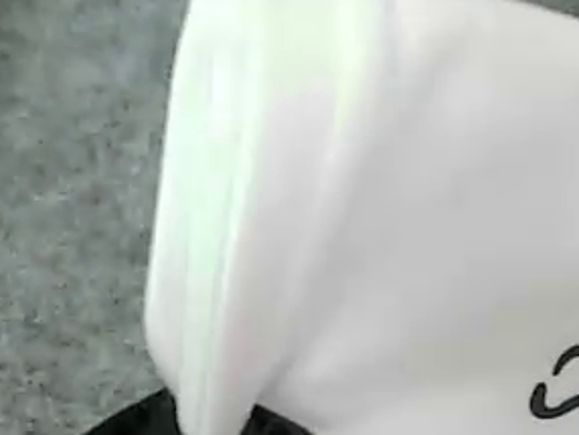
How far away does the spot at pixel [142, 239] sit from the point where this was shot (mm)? approximately 134mm
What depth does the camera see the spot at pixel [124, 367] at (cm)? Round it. approximately 14cm
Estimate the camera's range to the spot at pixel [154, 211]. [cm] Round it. approximately 13cm
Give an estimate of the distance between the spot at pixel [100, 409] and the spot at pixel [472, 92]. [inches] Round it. approximately 3in
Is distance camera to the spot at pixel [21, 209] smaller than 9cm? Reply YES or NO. NO
